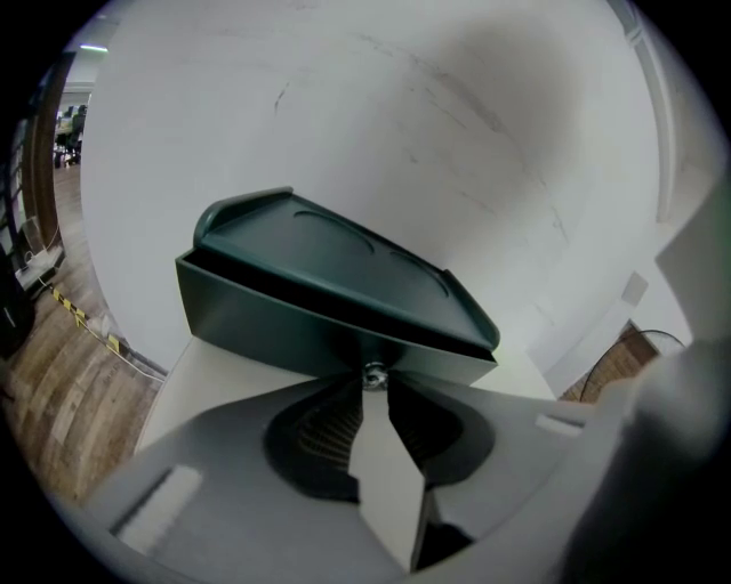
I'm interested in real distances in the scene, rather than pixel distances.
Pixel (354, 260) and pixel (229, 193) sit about 19 cm from each other.
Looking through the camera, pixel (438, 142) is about 15 cm away.
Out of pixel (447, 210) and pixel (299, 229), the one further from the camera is pixel (447, 210).
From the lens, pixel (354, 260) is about 13 cm away.
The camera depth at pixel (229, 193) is 16 cm.
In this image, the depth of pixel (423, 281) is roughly 16 cm.
